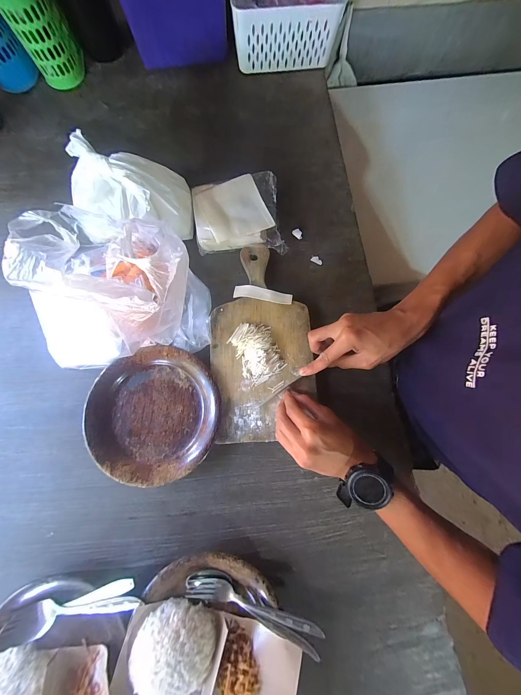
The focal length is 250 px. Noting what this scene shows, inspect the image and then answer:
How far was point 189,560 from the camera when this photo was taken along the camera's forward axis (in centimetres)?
31.4

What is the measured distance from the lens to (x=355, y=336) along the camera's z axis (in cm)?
30.8

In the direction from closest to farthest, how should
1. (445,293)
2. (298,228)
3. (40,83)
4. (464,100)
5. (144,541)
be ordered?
(445,293) < (144,541) < (298,228) < (40,83) < (464,100)

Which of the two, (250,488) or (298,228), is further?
(298,228)

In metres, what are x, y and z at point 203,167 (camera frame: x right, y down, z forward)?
(-0.112, -0.350, 0.480)

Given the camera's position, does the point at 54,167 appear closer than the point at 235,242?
No

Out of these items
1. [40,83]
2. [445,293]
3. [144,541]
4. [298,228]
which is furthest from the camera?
[40,83]

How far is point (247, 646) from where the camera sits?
12.04 inches

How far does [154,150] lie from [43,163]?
20.8 cm

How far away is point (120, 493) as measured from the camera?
35.6 centimetres

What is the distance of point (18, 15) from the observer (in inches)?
15.75

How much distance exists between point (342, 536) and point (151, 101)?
0.83 metres

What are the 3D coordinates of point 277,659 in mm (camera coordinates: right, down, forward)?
(21, 381, 301)

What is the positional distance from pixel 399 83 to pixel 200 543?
3.549ft

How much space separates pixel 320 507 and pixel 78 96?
86.8 cm

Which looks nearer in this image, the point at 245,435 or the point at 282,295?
the point at 245,435

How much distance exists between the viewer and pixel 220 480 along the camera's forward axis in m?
0.36

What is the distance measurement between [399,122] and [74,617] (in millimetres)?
1216

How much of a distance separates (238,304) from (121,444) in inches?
10.61

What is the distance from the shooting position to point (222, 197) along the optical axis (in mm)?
403

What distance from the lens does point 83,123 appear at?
480 millimetres

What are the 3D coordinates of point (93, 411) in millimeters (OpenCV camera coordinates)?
(-240, 91, 354)

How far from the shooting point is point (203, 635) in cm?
29.4
